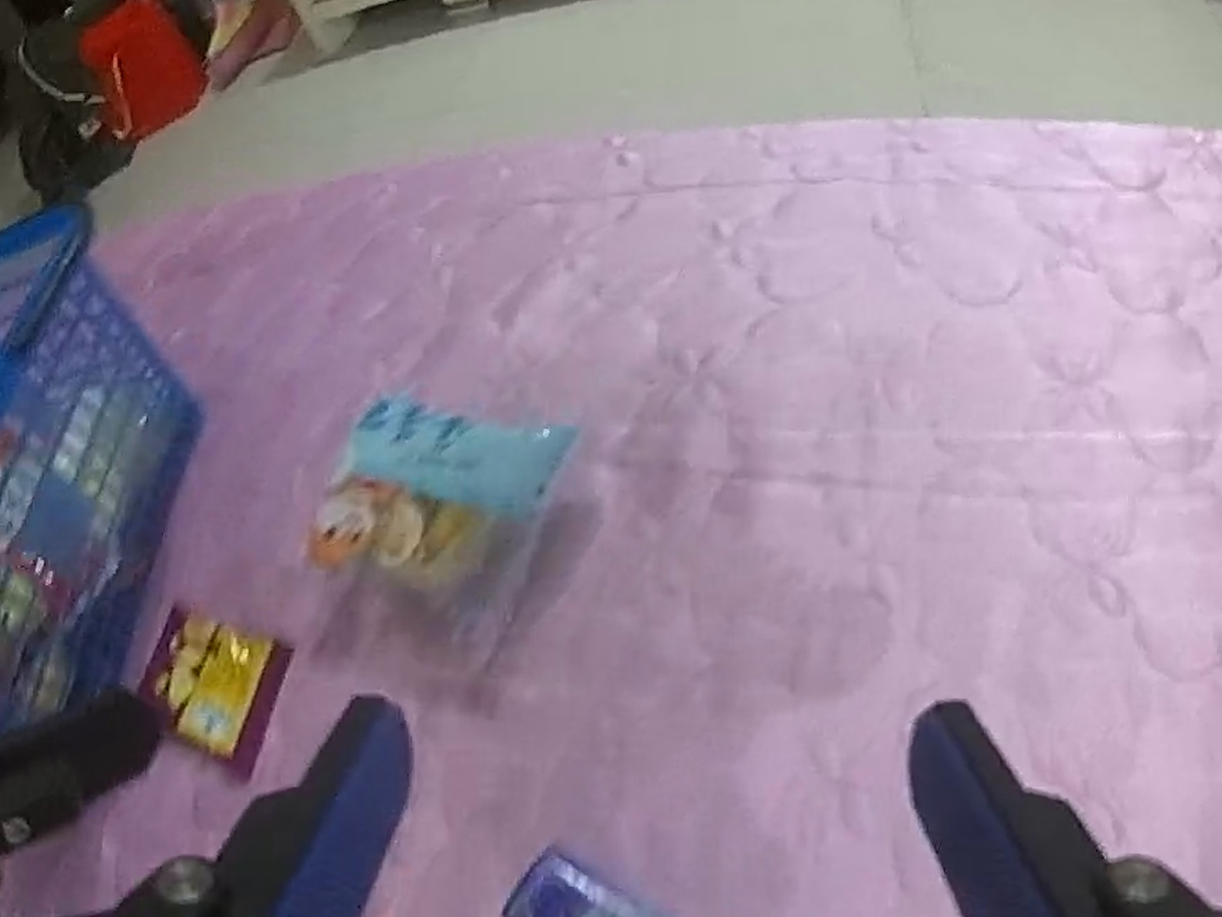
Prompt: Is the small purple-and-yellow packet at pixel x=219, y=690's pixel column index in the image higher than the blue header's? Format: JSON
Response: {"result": "no"}

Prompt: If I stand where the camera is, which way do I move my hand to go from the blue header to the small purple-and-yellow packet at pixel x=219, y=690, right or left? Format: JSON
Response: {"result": "left"}

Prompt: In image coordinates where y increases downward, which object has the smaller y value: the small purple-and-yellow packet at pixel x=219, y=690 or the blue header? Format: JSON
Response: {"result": "the blue header"}

